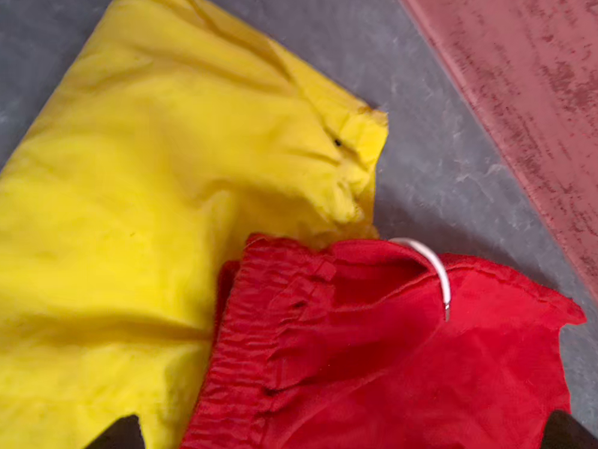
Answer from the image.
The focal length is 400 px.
- When you look at this photo, can you tell me which of the two, the yellow shorts at (118, 233) or the red shorts at (380, 407), is positioned farther away from the camera that took it?
[A] the red shorts
[B] the yellow shorts
- A
- In this image, which is closer: pixel (128, 66) or the pale drawstring at (445, 287)?
[A] pixel (128, 66)
[B] the pale drawstring at (445, 287)
- A
- Along the viewing direction, how far away is pixel (463, 238)?
[A] 72.2 cm
[B] 31.2 cm
[C] 47.4 cm
- C
- Please tell me the depth of pixel (485, 41) as seen from the camera.
[A] 46.4 cm
[B] 26.2 cm
- A
- What's the distance between the red shorts at (380, 407) and the yellow shorts at (118, 233)?
[A] 23.8 cm
[B] 14.9 cm
[C] 37.8 cm
- A
- Pixel (103, 263) to the pale drawstring at (445, 287), how far?
[A] 25.2 cm
[B] 13.2 cm
- A
- Let me know whether pixel (103, 263) is farther from the camera than 11 cm.
[A] No
[B] Yes
- B
